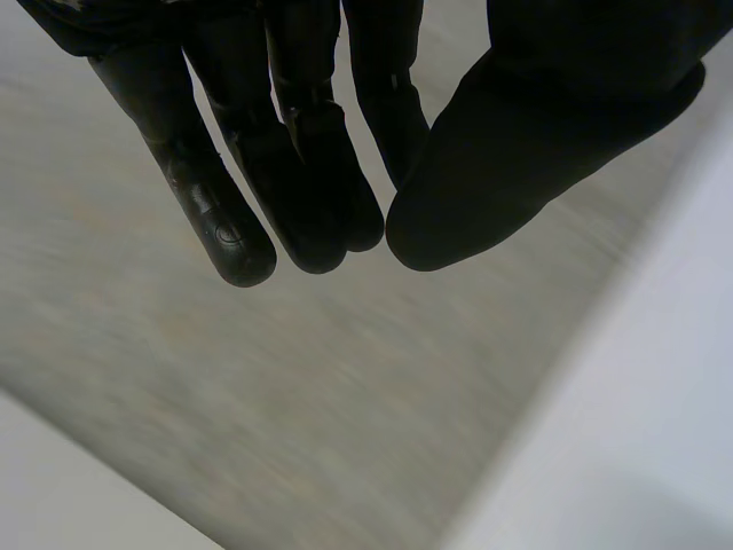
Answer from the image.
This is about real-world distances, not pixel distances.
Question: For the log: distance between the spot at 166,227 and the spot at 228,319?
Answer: 13.2 cm

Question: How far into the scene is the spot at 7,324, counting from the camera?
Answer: 51.5 cm

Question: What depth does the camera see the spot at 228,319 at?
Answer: 53.6 cm

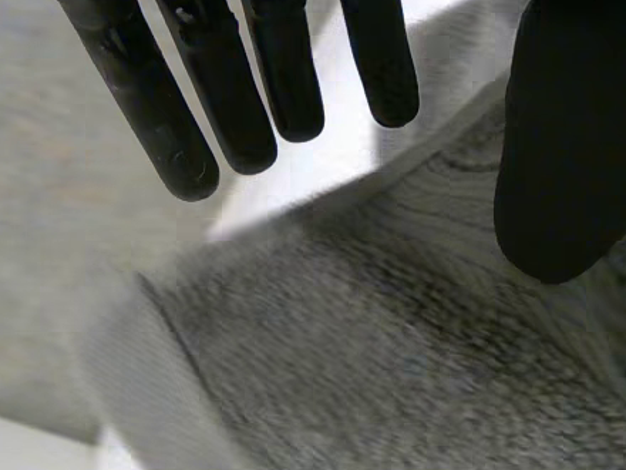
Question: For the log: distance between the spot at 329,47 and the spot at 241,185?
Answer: 18.8 cm

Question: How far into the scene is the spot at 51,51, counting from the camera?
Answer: 61.8 cm

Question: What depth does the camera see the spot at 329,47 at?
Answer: 62.3 cm

